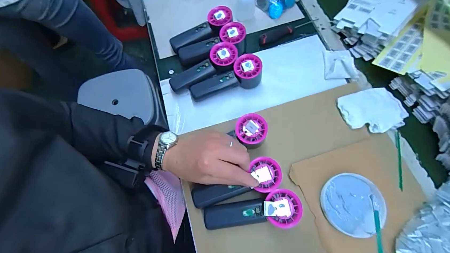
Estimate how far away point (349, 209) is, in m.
0.343
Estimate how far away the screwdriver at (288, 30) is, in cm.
48.9
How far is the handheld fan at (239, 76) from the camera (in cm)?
42.5
